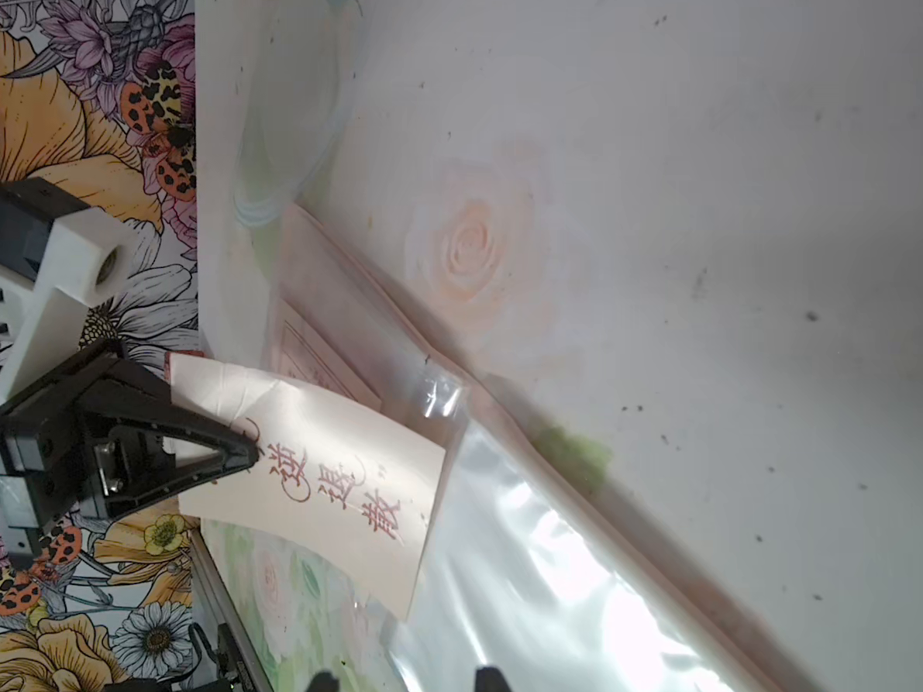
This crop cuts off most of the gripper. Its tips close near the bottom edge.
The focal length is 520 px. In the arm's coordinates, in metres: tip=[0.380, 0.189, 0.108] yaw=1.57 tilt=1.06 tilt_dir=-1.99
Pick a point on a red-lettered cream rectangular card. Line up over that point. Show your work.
Red-lettered cream rectangular card: pixel (342, 480)
Spot straight below the gripper: (701, 571)
Gap right in the picture: about -0.162 m
Gap up in the picture: about -0.008 m (as if seen from straight overhead; perspective puts the point's pixel above the landing spot)
Picture right, in the arm's axes = (cos(yaw), sin(yaw)) = (cos(1.57), sin(1.57)) = (0.001, 1.000)
Picture up, in the arm's axes = (-sin(yaw), cos(yaw)) = (-1.000, 0.001)
Move = gap right * picture right + gap up * picture up = -0.162 * (0.001, 1.000) + (-0.008) * (-1.000, 0.001) = (0.008, -0.162) m
New position = tip + move = (0.380, 0.189) + (0.008, -0.162) = (0.388, 0.027) m
Length of the move = sqrt(0.008^2 + (-0.162)^2) = 0.162 m
Lined up to begin with (within 0.02 m)? 0.162 >= 0.02, so no
